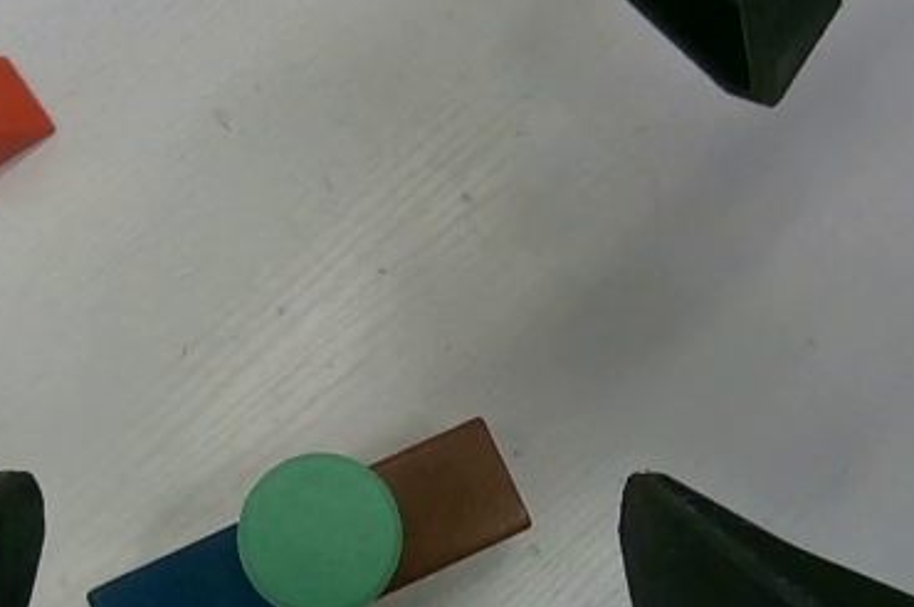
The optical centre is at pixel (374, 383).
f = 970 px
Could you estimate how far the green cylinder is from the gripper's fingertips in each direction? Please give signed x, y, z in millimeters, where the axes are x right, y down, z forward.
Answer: (-1, 4, 27)
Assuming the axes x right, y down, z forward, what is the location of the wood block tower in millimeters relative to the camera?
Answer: (-11, 36, 174)
